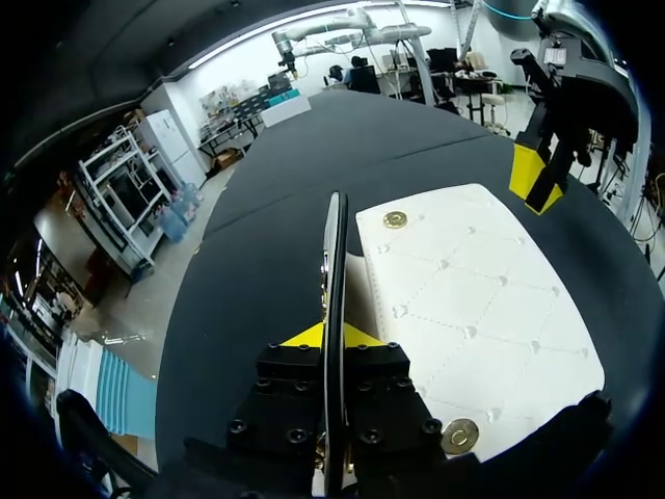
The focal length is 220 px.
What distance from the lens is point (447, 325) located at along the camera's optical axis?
131 millimetres

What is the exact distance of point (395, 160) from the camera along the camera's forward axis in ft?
1.197

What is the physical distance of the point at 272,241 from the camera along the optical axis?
312mm

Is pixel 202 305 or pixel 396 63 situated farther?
pixel 396 63

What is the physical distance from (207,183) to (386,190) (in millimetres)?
4901

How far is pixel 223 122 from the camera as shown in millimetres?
4140

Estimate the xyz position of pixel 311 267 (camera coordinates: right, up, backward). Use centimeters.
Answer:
(-2.4, -2.3, -25.1)

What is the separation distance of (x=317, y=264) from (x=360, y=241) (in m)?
0.055

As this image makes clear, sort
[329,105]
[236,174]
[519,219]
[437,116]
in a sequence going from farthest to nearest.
[329,105] > [236,174] > [437,116] > [519,219]

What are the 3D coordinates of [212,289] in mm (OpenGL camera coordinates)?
(-175, -61, -283)

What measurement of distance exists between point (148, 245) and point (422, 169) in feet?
12.144

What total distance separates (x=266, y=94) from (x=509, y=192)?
204.25 inches

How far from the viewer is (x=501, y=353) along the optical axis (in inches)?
3.94

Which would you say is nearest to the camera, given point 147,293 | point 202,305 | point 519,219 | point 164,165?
point 519,219

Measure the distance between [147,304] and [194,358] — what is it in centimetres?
260.2

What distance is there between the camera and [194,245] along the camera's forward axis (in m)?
2.266

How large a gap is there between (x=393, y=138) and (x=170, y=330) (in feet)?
1.863

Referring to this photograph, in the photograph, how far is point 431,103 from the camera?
1.670 meters

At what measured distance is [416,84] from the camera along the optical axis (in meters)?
3.702

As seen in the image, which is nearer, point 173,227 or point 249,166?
point 249,166

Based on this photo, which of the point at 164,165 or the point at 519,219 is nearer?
the point at 519,219

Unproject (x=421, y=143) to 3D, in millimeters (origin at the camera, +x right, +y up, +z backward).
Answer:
(181, 210, -387)

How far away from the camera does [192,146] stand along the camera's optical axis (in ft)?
12.666
